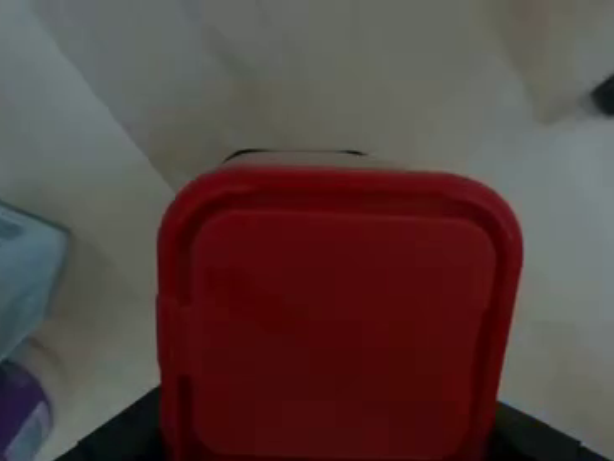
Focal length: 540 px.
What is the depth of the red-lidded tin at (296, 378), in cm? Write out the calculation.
Real size ≈ 4.7 cm
Edge pixels: (163, 376), (498, 383)
Size in the image = √((498 − 163)² + (383 − 376)²) = 335 px
Distance from the camera = focal length × real size ÷ size in the image = 540 × 4.7 ÷ 335 = 7.6 cm
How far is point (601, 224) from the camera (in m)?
0.227
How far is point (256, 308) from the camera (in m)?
0.071
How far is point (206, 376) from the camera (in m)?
0.074
